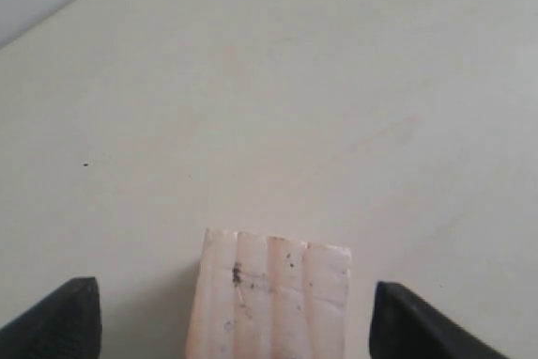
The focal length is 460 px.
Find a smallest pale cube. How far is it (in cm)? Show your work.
Pixel: (266, 335)
Endpoints: (194, 307), (344, 330)
Apparent span = √((344 − 194)² + (330 − 307)²) = 152 px
Physical span ≈ 4.8 cm
Depth = focal length × physical span / apparent span = 460 × 4.8 / 152 = 14.5 cm
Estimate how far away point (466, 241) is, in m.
0.198
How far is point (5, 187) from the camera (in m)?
0.214
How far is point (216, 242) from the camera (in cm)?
15.4
